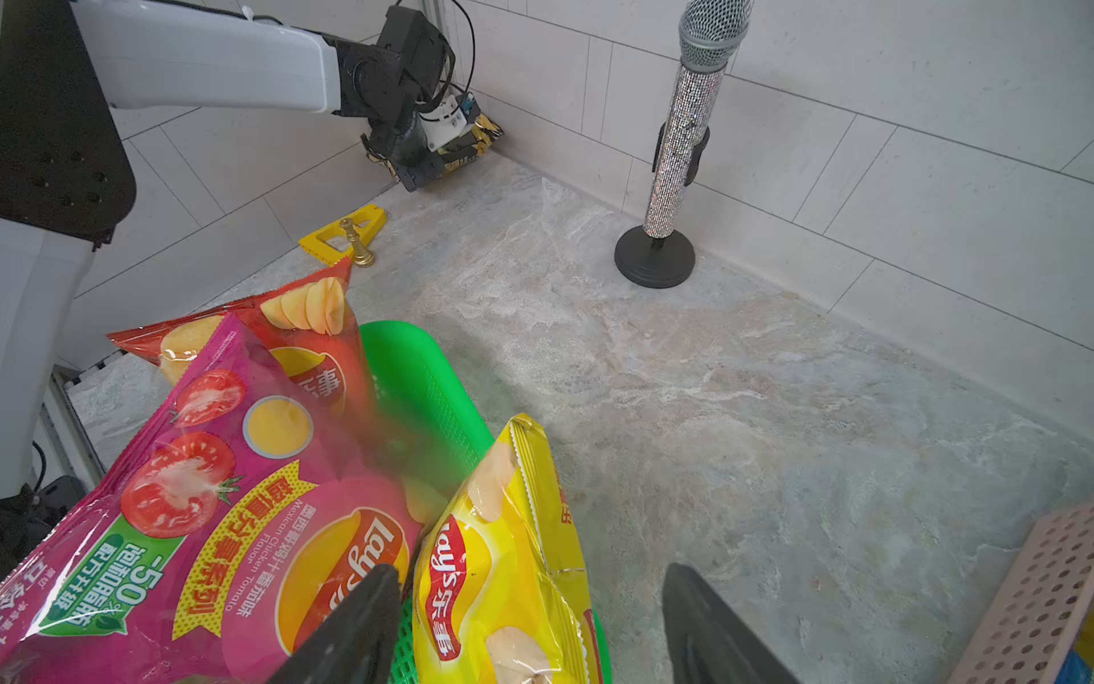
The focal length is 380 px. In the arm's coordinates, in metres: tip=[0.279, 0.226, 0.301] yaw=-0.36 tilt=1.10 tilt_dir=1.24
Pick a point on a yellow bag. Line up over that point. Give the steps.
Yellow bag: pixel (503, 606)
Where the gripper would land: (541, 622)
Error right in the picture ≈ -0.020 m
Error up in the picture ≈ 0.007 m
Picture right, in the arm's axes = (cos(yaw), sin(yaw)) = (cos(-0.36), sin(-0.36)) = (0.936, -0.352)
Picture up, in the arm's axes = (-sin(yaw), cos(yaw)) = (0.352, 0.936)
Move = error right * picture right + error up * picture up = -0.020 * (0.936, -0.352) + 0.007 * (0.352, 0.936) = (-0.016, 0.014) m
Target = tip + move = (0.279, 0.226) + (-0.016, 0.014) = (0.263, 0.240) m
Length of the move = sqrt((-0.016)^2 + 0.014^2) = 0.021 m
Lined up to begin with (within 0.02 m)? 0.021 >= 0.02, so no
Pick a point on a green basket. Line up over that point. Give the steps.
Green basket: pixel (416, 378)
Where the gripper would land: (541, 622)
Error right in the picture ≈ -0.134 m
Error up in the picture ≈ 0.211 m
Picture right, in the arm's axes = (cos(yaw), sin(yaw)) = (cos(-0.36), sin(-0.36)) = (0.936, -0.352)
Picture up, in the arm's axes = (-sin(yaw), cos(yaw)) = (0.352, 0.936)
Move = error right * picture right + error up * picture up = -0.134 * (0.936, -0.352) + 0.211 * (0.352, 0.936) = (-0.051, 0.245) m
Target = tip + move = (0.279, 0.226) + (-0.051, 0.245) = (0.228, 0.471) m
Length of the move = sqrt((-0.051)^2 + 0.245^2) = 0.250 m
Lined up to begin with (within 0.02 m)? 0.250 >= 0.02, so no
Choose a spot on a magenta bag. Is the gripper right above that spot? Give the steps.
Magenta bag: pixel (241, 516)
Where the gripper would land: (541, 622)
Error right in the picture ≈ -0.184 m
Error up in the picture ≈ 0.051 m
Picture right, in the arm's axes = (cos(yaw), sin(yaw)) = (cos(-0.36), sin(-0.36)) = (0.936, -0.352)
Picture up, in the arm's axes = (-sin(yaw), cos(yaw)) = (0.352, 0.936)
Move = error right * picture right + error up * picture up = -0.184 * (0.936, -0.352) + 0.051 * (0.352, 0.936) = (-0.154, 0.113) m
Target = tip + move = (0.279, 0.226) + (-0.154, 0.113) = (0.125, 0.339) m
Length of the move = sqrt((-0.154)^2 + 0.113^2) = 0.191 m
Lined up (within 0.02 m)? 0.191 >= 0.02, so no
